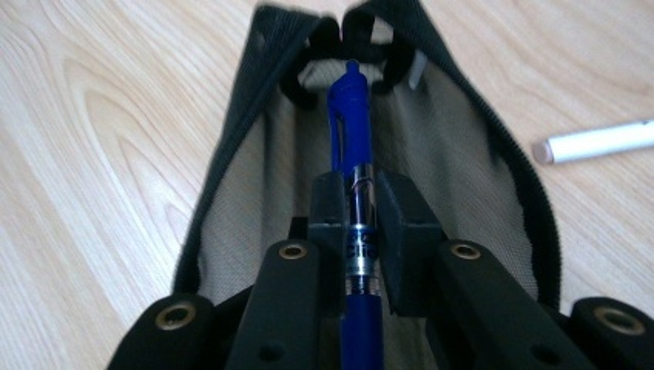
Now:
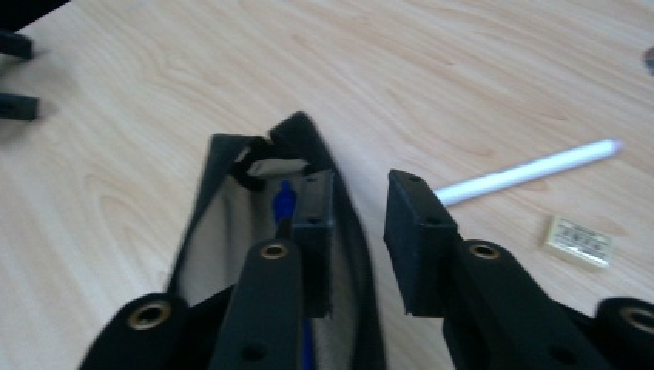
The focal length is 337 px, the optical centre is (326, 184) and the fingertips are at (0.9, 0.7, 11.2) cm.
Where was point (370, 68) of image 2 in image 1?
out of view
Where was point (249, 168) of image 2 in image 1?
[301, 72]
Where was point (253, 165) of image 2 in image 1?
[307, 68]
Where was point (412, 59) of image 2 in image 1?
out of view
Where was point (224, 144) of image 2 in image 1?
[277, 21]
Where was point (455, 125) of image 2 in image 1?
[598, 44]
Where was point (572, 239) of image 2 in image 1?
out of view
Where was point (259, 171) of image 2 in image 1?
[312, 78]
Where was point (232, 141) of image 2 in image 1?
[288, 20]
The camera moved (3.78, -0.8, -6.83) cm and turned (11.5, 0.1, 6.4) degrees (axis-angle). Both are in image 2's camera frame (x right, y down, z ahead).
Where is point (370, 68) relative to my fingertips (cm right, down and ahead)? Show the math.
Match in image 1: out of view, so can't triangulate
Depth by eye ≈ 29.9 cm
Right of the camera = (x − centre x) × depth / focal length = (370 − 326) × 29.9 / 337 = 3.9 cm
Down from the camera = (y − centre y) × depth / focal length = (68 − 184) × 29.9 / 337 = -10.3 cm
From the fingertips = (right, down, depth) − fingertips = (3.9, -10.3, 29.9) − (0.9, 0.7, 11.2) = (3.0, -11.0, 18.7) cm
Between the fingers? no
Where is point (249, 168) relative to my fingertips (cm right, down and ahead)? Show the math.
Match in image 1: (301, 72)
Lens distortion: small
Corrected for the turn = (301, 72) rotated by (-11.5, -0.1, -6.4) degrees = (293, 146)
Disparity in x = 293 − 249 = 44 px
Pixels from centre = 293 − 326 = -33 px
Depth = (focal length × move right − pixels from centre × move ahead) / disparity = (337 × 3.78 − (-33) × (-6.83)) / 44 = (1273.86 − 225.39) / 44 = 1048.47 / 44 = 23.8 cm
Right of the camera = (x − centre x) × depth / focal length = (249 − 326) × 23.8 / 337 = -5.4 cm
Down from the camera = (y − centre y) × depth / focal length = (168 − 184) × 23.8 / 337 = -1.1 cm
From the fingertips = (right, down, depth) − fingertips = (-5.4, -1.1, 23.8) − (0.9, 0.7, 11.2) = (-6.3, -1.8, 12.6) cm
Between the fingers? no
